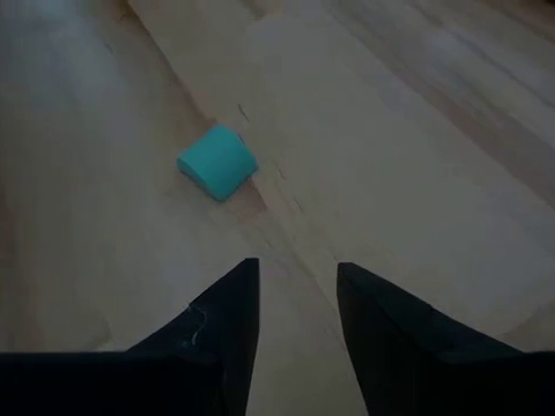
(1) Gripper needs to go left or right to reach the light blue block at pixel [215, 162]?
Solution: left
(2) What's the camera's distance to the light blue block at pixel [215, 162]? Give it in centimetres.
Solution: 19.3
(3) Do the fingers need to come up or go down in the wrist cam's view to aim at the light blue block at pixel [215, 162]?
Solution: up
